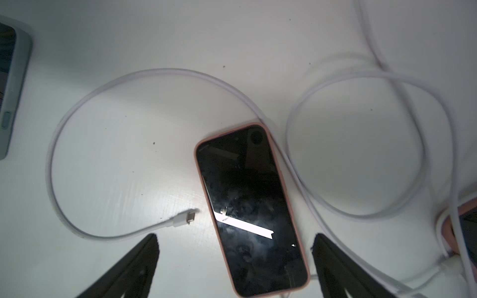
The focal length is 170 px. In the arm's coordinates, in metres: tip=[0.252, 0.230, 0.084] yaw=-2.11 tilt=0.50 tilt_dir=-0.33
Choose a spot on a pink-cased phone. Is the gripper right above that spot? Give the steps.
Pink-cased phone: at (248, 206)
Spot straight below the gripper: (243, 206)
Gap right in the picture ≈ 0.004 m
Gap up in the picture ≈ 0.000 m
Picture right, in the arm's axes = (cos(yaw), sin(yaw)) = (cos(-2.11), sin(-2.11)) = (-0.513, -0.858)
Picture up, in the arm's axes = (-sin(yaw), cos(yaw)) = (0.858, -0.513)
Move = gap right * picture right + gap up * picture up = 0.004 * (-0.513, -0.858) + 0.000 * (0.858, -0.513) = (-0.002, -0.003) m
Target = tip + move = (0.252, 0.230) + (-0.002, -0.003) = (0.250, 0.227) m
Distance to move = sqrt((-0.002)^2 + (-0.003)^2) = 0.004 m
Lined up (within 0.02 m)? 0.004 < 0.02, so yes
